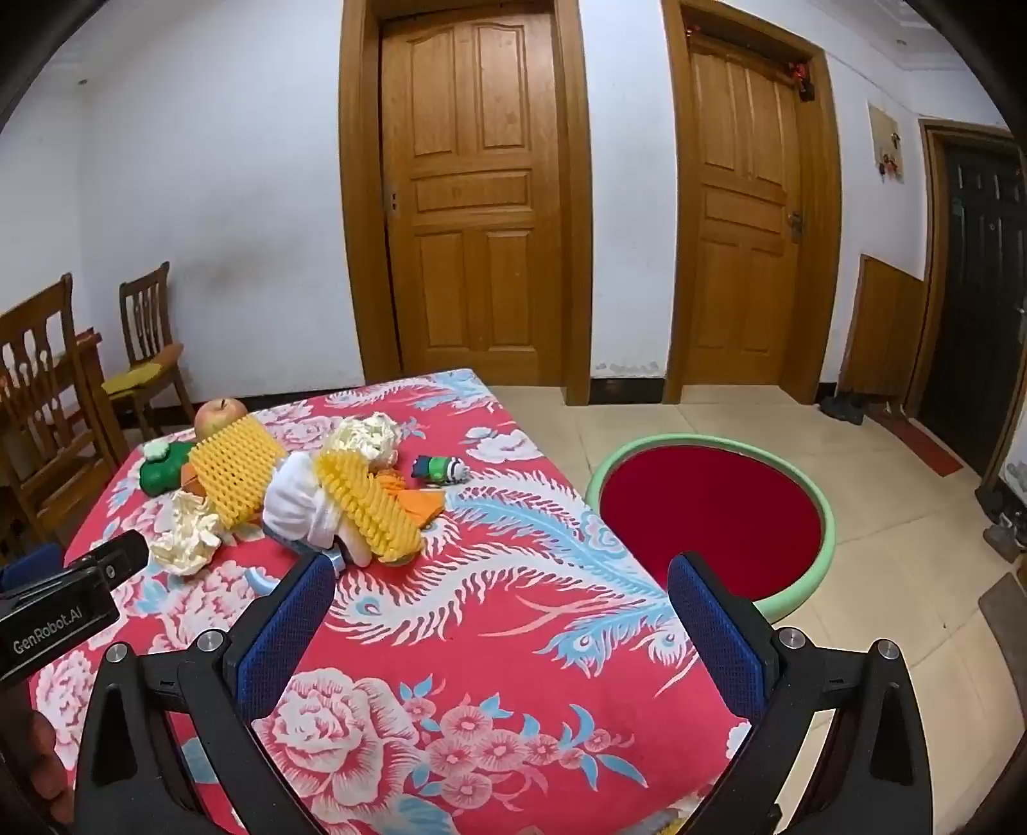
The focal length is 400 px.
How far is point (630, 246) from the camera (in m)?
1.377
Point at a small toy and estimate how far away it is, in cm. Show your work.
Location: (429, 467)
Opposite edges: (413, 468), (469, 471)
Apparent size = sqrt((469 - 413)**2 + (471 - 468)**2) = 56 px
True size ~ 4.7 cm
Distance from the camera = focal length * true size / apparent size = 400 * 4.7 / 56 = 33.6 cm
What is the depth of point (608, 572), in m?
0.239
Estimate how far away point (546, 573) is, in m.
0.243
